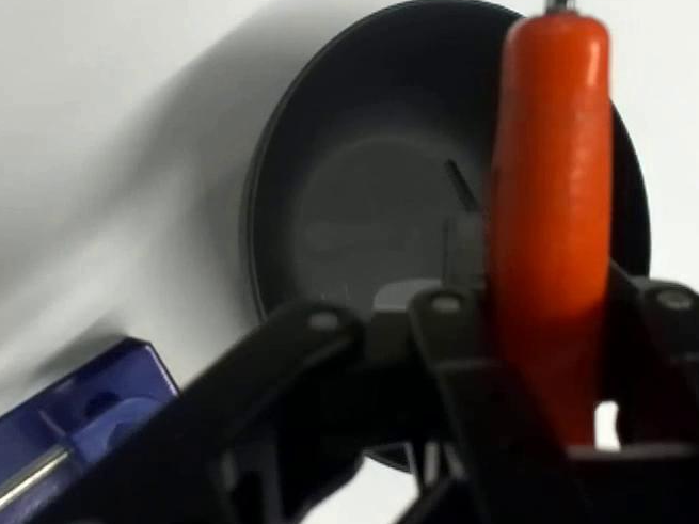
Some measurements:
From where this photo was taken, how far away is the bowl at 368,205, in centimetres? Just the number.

33.2

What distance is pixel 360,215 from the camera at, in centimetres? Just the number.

32.9

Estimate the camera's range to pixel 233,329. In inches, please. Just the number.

12.0

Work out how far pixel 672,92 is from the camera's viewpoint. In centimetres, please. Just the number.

42.6

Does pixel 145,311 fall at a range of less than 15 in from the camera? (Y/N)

Y.

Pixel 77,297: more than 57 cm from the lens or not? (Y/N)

N.

